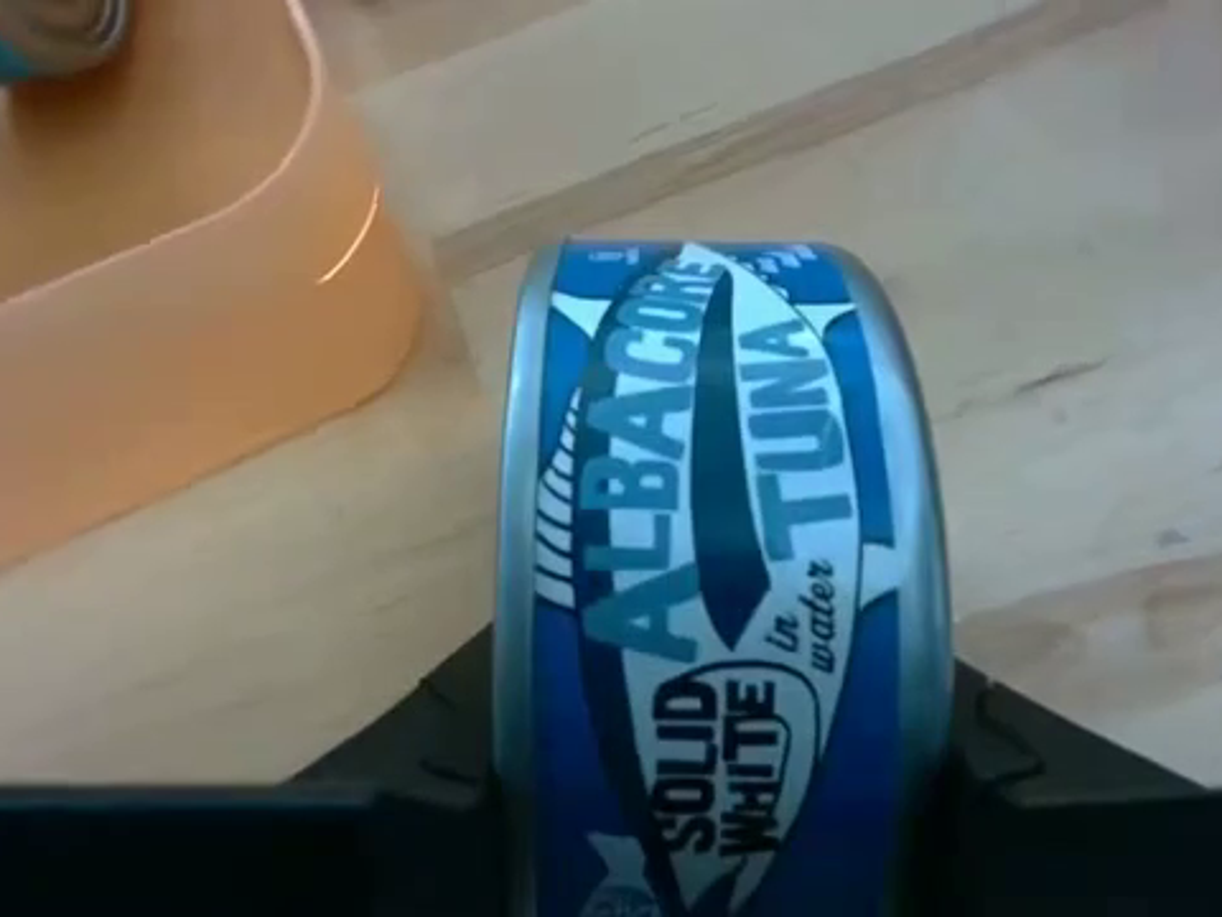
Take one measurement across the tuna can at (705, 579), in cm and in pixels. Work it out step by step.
Physical span ≈ 3.5 cm
Endpoints: (500, 579), (945, 579)
Span in the image = 945 - 500 = 445 px
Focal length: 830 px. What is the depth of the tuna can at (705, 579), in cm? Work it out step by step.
Depth = focal length · physical span / span in the image = 830 · 3.5 / 445 = 6.5 cm
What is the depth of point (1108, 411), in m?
0.15
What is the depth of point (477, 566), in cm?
14.9
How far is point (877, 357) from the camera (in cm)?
7.2
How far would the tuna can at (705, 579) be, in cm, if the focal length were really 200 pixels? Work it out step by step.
Depth = focal length · physical span / span in the image = 200 · 3.5 / 445 = 1.6 cm
